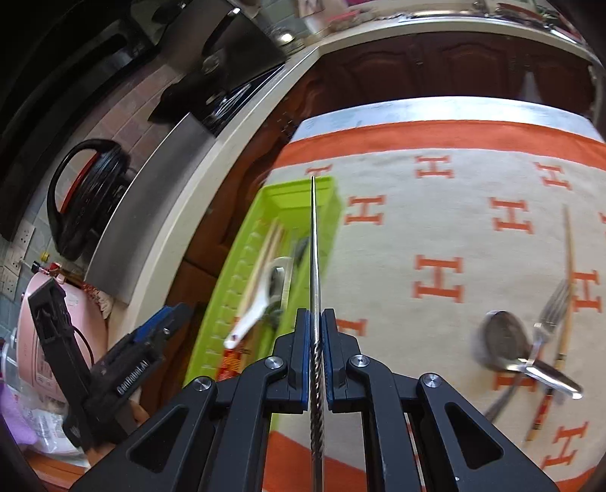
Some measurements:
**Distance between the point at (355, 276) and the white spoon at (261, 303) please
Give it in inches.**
4.2 in

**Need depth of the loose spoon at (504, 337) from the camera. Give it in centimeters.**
13.2 cm

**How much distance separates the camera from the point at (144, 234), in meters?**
0.300 m

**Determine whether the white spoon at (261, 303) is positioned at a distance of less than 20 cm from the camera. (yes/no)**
no

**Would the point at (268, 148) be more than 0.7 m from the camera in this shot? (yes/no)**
no

